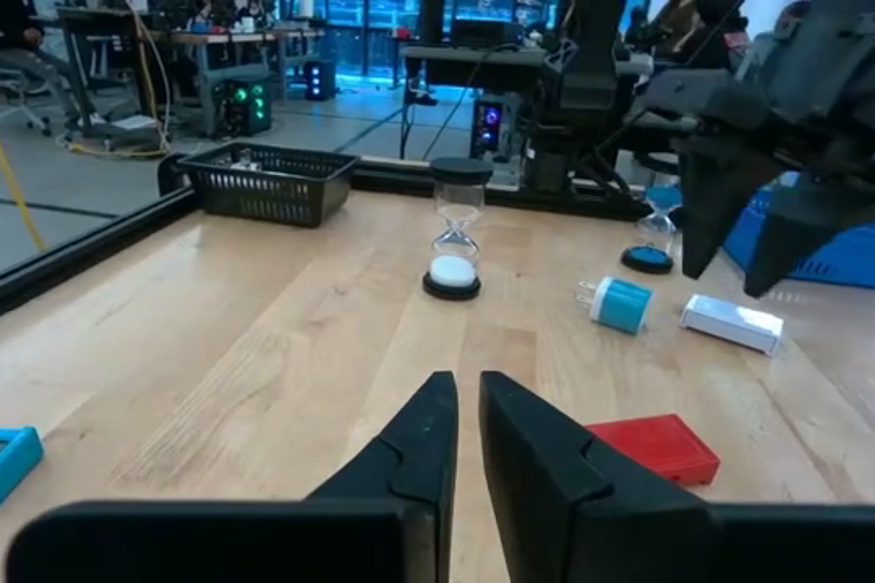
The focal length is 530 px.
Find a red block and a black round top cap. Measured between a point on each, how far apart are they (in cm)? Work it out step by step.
Red block: pixel (657, 439), depth ≈ 25.1 cm
Black round top cap: pixel (454, 170), depth ≈ 36.4 cm
Difference in the image plane ≈ 17.9 cm
Depth difference = 36.4 − 25.1 = 11.3 cm
Distance = √(difference in the image plane² + depth difference²) = √(17.9² + 11.3²) = 21.2 cm
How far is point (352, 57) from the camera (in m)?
4.857
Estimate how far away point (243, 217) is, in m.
0.529
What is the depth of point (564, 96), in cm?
54.3
